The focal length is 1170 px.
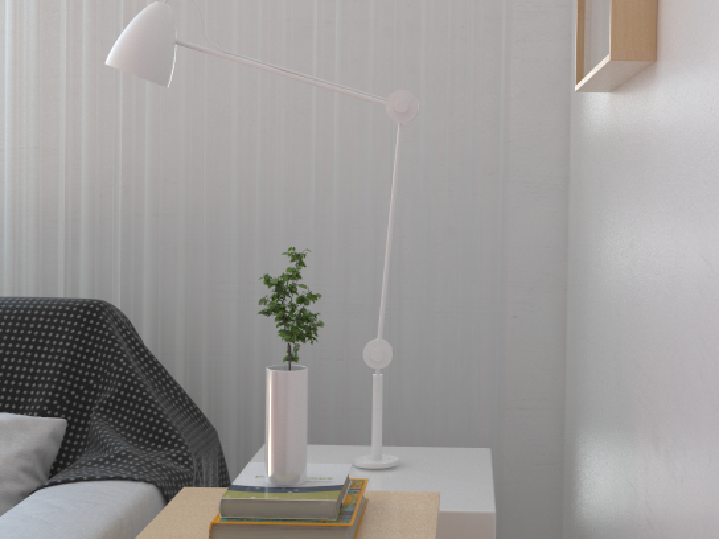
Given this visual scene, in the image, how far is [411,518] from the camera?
1.48 meters

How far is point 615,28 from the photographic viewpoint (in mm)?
1233

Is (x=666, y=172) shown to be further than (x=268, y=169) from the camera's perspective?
No

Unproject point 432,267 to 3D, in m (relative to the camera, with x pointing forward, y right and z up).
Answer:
(2.31, 0.15, 0.00)

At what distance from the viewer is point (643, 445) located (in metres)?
1.30

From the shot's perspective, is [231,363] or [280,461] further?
[231,363]

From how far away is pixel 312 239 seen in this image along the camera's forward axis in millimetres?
2339

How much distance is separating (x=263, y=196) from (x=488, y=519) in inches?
36.2

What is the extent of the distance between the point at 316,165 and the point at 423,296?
336 mm

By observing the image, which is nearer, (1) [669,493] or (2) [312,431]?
(1) [669,493]

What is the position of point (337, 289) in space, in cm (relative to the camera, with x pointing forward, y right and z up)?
(235, -4, -4)

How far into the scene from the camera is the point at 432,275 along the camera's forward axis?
2.31m

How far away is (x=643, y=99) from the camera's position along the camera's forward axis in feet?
4.36

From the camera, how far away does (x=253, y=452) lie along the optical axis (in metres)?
2.36

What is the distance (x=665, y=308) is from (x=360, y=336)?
1.21 metres

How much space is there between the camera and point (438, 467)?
192 centimetres

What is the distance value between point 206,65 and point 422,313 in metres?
0.65

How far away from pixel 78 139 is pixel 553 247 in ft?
3.17

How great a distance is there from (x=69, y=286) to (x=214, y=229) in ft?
1.01

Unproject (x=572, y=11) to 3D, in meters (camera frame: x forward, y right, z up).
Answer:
(2.29, 0.43, 0.52)

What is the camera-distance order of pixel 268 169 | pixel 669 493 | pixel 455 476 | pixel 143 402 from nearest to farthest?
pixel 669 493
pixel 455 476
pixel 143 402
pixel 268 169

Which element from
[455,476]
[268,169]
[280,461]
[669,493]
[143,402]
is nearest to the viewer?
[669,493]

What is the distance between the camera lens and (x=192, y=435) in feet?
7.01
